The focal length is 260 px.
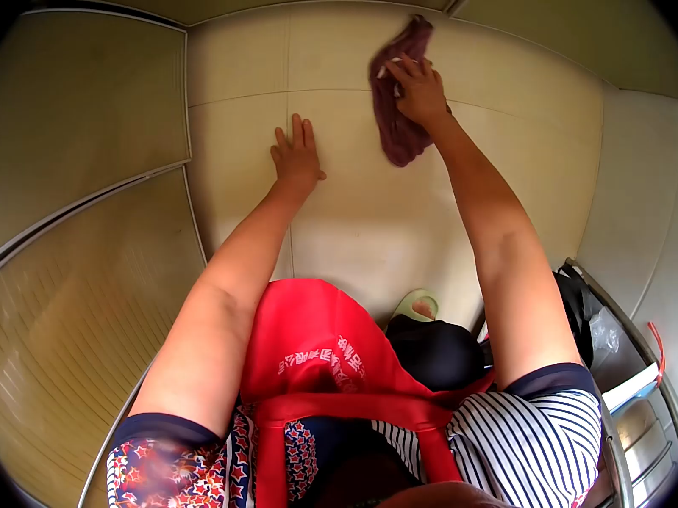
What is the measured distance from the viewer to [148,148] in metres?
0.525

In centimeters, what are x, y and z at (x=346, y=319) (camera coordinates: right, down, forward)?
(1.2, 10.4, 40.9)

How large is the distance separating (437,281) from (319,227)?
0.302 meters

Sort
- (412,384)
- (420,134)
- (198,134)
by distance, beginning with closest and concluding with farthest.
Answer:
(412,384) → (420,134) → (198,134)

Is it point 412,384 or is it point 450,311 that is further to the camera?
point 450,311

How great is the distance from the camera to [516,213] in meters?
0.243

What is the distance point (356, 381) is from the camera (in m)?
0.381

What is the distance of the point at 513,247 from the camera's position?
0.231m

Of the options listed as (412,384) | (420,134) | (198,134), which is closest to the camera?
(412,384)

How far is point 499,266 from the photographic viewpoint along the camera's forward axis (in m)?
0.237

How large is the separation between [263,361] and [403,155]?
0.438 meters

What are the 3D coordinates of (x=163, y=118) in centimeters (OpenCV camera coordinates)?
(-47.4, -36.5, 51.5)

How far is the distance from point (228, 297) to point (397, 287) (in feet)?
1.394

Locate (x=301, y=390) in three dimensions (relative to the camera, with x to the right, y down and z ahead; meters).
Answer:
(-0.064, 0.230, 0.395)

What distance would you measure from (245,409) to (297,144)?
1.431 feet

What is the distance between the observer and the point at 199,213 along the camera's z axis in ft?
1.906

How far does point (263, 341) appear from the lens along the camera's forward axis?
36.5 centimetres

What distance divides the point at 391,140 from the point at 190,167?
1.563ft

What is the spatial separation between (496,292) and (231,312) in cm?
27.5

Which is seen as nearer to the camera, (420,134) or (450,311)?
(420,134)

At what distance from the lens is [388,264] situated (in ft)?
1.908

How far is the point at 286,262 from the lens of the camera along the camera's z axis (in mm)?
623

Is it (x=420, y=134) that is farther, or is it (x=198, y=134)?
(x=198, y=134)
